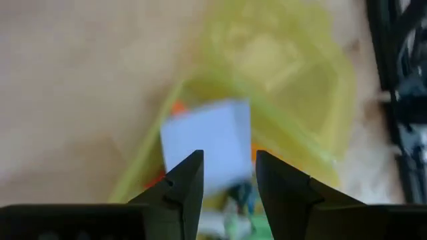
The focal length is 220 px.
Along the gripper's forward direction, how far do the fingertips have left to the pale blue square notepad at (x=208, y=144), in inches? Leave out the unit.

1.9

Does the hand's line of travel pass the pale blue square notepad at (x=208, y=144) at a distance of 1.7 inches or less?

Yes

